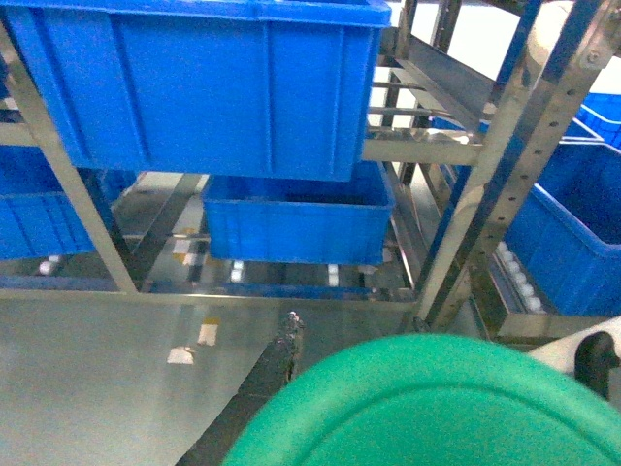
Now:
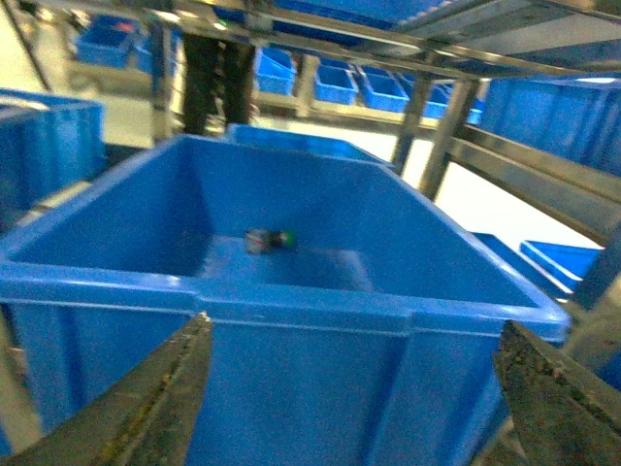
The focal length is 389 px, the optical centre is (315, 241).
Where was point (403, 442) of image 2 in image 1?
[288, 138]
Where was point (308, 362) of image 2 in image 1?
[196, 58]
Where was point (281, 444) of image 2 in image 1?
[201, 137]
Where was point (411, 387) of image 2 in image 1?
[277, 82]
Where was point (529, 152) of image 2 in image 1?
out of view
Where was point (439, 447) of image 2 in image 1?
[317, 144]
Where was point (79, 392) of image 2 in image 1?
[63, 89]
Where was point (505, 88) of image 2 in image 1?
out of view
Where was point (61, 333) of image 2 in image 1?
[37, 35]
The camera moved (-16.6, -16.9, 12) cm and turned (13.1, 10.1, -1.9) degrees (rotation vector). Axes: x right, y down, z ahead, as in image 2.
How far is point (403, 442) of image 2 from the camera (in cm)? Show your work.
Match in image 1: (288, 138)
Lens distortion: small
Without the rotation = (288, 138) rotated by (-13.1, -10.1, 1.9) degrees = (221, 226)
Shift in y = 226 - 442 = -216 px
Pixels from centre = 226 - 241 = -15 px
Depth = (focal length * move down - pixels from centre * move ahead) / shift = (389 * (-16.9) - (-15) * 12) / (-216) = (-6574.1 - (-180)) / (-216) = -6394.1 / (-216) = 29.6 cm
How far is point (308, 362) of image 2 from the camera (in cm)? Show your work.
Match in image 1: (196, 58)
Lens distortion: small
Without the rotation = (196, 58) rotated by (-13.1, -10.1, 1.9) degrees = (134, 144)
Shift in y = 144 - 362 = -218 px
Pixels from centre = 144 - 241 = -97 px
Depth = (focal length * move down - pixels from centre * move ahead) / shift = (389 * (-16.9) - (-97) * 12) / (-218) = (-6574.1 - (-1164)) / (-218) = -5410.1 / (-218) = 24.8 cm
